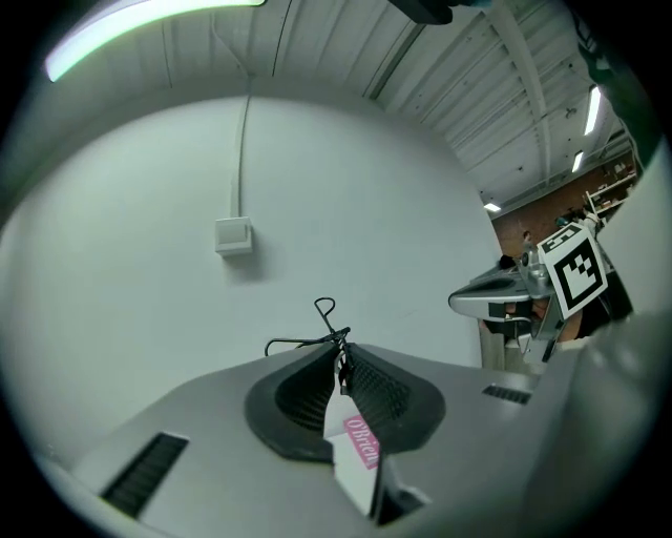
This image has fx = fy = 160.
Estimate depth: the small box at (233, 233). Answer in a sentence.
The camera is separated from the small box at (233, 233) by 32.7 cm.
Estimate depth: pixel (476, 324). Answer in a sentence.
The camera is separated from pixel (476, 324) by 65.6 cm.
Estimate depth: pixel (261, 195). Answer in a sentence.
The camera is separated from pixel (261, 195) by 41.7 cm.
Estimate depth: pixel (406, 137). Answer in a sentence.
The camera is separated from pixel (406, 137) by 86.7 cm.
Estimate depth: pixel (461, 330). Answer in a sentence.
The camera is separated from pixel (461, 330) by 59.5 cm.
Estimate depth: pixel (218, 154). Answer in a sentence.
The camera is separated from pixel (218, 154) by 39.0 cm.
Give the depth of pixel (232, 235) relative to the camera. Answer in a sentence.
From the look of it, pixel (232, 235) is 32.5 cm from the camera.
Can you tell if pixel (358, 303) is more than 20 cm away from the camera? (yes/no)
yes
